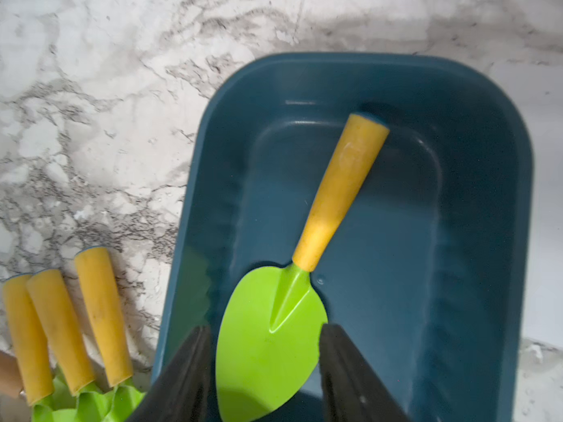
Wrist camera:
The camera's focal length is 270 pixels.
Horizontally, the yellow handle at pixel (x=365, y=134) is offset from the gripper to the right.
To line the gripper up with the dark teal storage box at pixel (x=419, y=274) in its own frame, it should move 105 mm right and 38 mm down.
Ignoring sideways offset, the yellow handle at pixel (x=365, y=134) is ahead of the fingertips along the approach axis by 95 mm.
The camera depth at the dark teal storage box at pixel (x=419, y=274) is 178 mm.
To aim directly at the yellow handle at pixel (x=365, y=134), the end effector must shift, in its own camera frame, up.
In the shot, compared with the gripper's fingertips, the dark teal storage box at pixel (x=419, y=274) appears higher.
